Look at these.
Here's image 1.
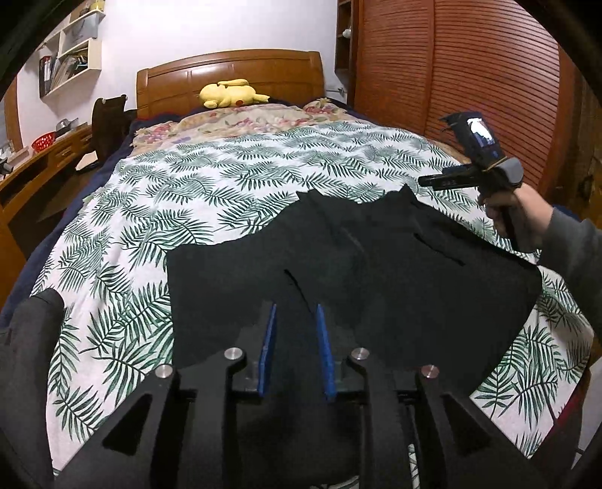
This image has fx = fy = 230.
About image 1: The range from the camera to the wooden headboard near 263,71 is 1332 mm.
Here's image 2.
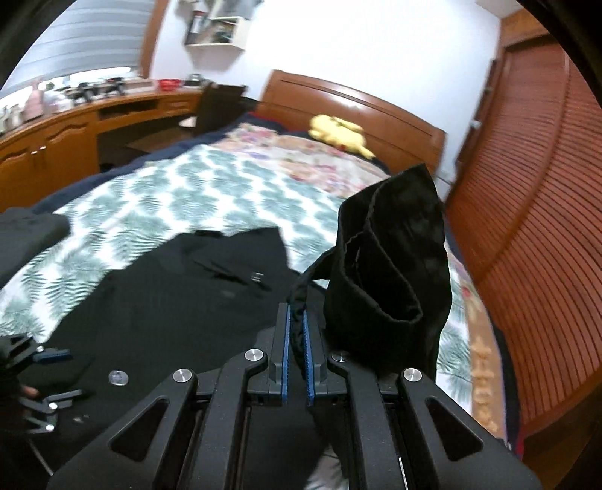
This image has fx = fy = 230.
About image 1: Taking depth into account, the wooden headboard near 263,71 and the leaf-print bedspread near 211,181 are 1430 mm apart.
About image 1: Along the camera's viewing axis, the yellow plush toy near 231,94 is 1213 mm out.
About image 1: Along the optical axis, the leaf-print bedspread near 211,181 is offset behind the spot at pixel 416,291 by 254 mm.
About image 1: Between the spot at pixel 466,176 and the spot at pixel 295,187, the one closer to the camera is the spot at pixel 466,176.
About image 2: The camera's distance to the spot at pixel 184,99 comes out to 1318 mm.
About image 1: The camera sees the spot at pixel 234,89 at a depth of 1222 mm.
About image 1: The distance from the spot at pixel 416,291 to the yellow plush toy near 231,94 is 1550 mm.
